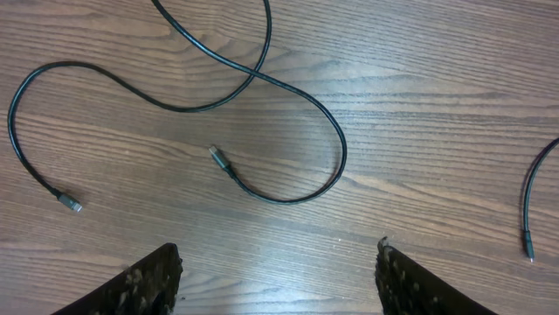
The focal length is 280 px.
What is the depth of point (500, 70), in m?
0.306
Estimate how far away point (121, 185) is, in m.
0.337
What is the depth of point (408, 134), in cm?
32.1
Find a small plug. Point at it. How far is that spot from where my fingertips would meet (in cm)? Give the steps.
Where the fingertips would meet: pixel (277, 258), depth ~ 9.5 cm
Small plug: pixel (68, 201), depth ~ 33.7 cm
Ahead = object depth - fingertip depth = 33.7 - 9.5 = 24.2 cm
Right of the fingertips ~ -25.3 cm
Down from the fingertips ~ 1.9 cm
Straight-line distance = sqrt(ahead**2 + right**2 + down**2) = sqrt(24.2**2 + (-25.3)**2 + 1.9**2) = 35.1 cm
